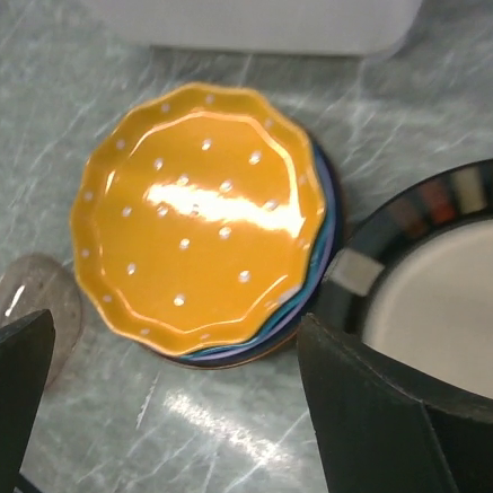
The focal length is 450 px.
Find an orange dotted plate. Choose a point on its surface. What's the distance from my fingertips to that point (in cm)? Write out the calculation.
Where the fingertips would meet: at (172, 323), depth ~ 14.9 cm
Orange dotted plate: at (197, 211), depth ~ 32.8 cm
Forward = object depth - fingertip depth = 32.8 - 14.9 = 17.9 cm
Right of the fingertips ~ 1.3 cm
Down from the fingertips ~ -6.1 cm
Total distance = sqrt(forward**2 + right**2 + down**2) = sqrt(17.9**2 + 1.3**2 + (-6.1)**2) = 19.0 cm
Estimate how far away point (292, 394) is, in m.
0.345
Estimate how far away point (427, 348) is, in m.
0.268
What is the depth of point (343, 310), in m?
0.285
